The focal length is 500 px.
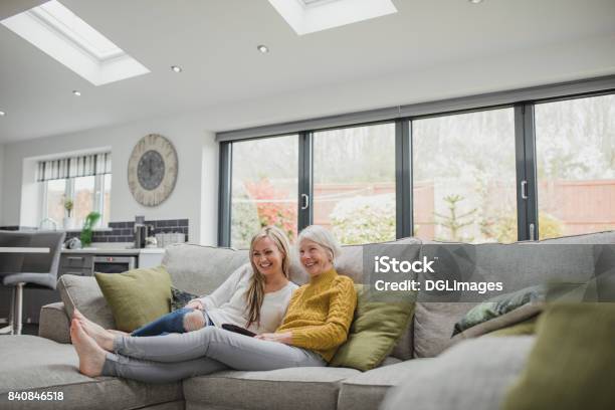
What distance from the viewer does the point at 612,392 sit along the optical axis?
39 cm

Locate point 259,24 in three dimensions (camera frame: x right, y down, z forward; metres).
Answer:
(-0.38, -1.45, 4.02)

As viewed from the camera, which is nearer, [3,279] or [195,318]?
[195,318]

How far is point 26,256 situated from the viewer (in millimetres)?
4207

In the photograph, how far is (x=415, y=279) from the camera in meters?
2.32

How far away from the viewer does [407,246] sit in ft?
7.86

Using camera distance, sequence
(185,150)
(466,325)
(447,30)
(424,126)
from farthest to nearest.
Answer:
(185,150), (424,126), (447,30), (466,325)

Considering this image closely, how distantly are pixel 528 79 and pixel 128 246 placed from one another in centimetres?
445

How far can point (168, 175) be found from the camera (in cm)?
561

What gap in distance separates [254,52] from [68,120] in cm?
305

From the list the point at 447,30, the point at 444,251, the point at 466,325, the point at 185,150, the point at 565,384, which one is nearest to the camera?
the point at 565,384

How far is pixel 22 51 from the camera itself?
4816mm

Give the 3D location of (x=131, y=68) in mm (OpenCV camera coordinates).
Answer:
(-1794, -1385, 5109)

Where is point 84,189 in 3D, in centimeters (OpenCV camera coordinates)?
(-306, -21, 690)

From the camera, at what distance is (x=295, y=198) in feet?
16.6

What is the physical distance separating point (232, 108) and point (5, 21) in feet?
7.08

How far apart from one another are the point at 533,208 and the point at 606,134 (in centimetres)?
74

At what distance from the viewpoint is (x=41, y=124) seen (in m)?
6.38

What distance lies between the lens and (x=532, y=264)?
7.00 ft

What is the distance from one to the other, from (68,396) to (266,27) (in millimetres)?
3127

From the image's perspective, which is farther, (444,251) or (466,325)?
(444,251)

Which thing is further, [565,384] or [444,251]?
[444,251]

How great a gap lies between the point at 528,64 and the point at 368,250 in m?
2.27
